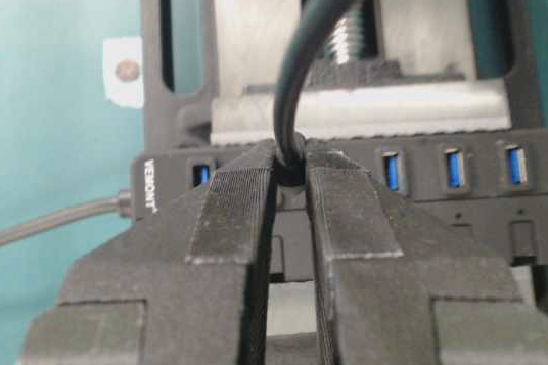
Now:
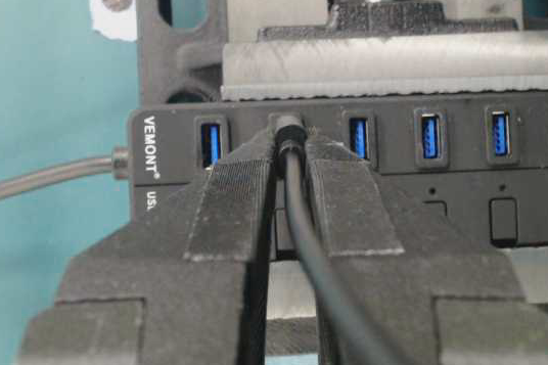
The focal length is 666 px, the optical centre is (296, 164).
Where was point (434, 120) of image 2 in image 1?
[394, 158]
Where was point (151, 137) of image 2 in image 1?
[151, 177]
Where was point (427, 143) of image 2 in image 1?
[390, 178]
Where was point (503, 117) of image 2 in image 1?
[455, 154]
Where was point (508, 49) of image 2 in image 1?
[457, 97]
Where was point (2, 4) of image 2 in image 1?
[29, 80]
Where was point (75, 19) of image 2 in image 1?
[91, 91]
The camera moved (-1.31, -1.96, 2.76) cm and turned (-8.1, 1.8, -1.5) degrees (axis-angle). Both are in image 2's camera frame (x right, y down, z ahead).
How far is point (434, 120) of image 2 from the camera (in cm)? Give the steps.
Match in image 1: (394, 158)
Lens distortion: small
With the camera's turn undone = (394, 158) rotated by (8.1, -1.8, 1.5) degrees = (375, 66)
Parallax in x = 375 - 434 = -59 px
Pixels from centre = 375 - 296 = 79 px
Depth = (focal length · move right - pixels from centre · move ahead) / parallax = (666 · (-1.31) - 79 · 2.76) / (-59) = (-872.46 - 218.04) / (-59) = -1090.5 / (-59) = 18.5 cm
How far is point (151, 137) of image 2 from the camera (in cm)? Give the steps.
Match in image 1: (151, 177)
Lens distortion: small
With the camera's turn undone = (151, 177) rotated by (8.1, -1.8, 1.5) degrees = (129, 78)
Parallax in y = 78 - 137 = -59 px
Pixels from centre = 78 - 164 = -86 px
Depth = (focal length · move down - pixels from centre · move ahead) / parallax = (666 · (-1.96) - (-86) · 2.76) / (-59) = (-1305.36 - (-237.36)) / (-59) = -1068 / (-59) = 18.1 cm
